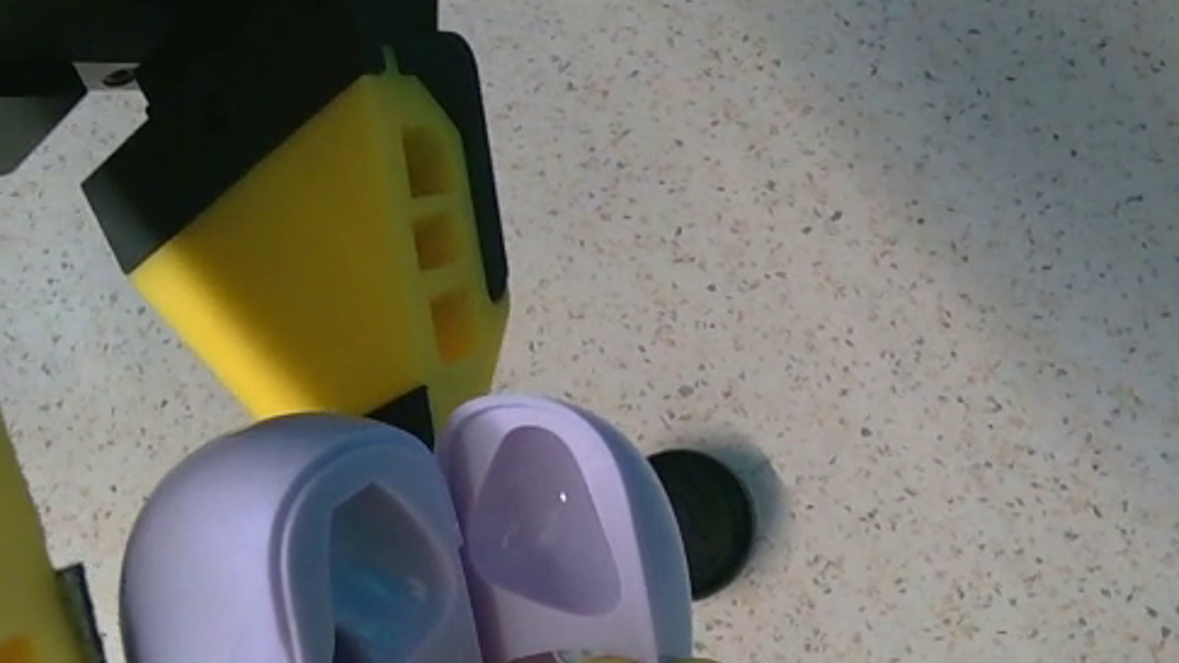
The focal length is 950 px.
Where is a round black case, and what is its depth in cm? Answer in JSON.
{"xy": [702, 520], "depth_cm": 30.1}
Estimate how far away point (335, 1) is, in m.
0.121
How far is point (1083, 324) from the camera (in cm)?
32.2
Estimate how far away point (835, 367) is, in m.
0.329
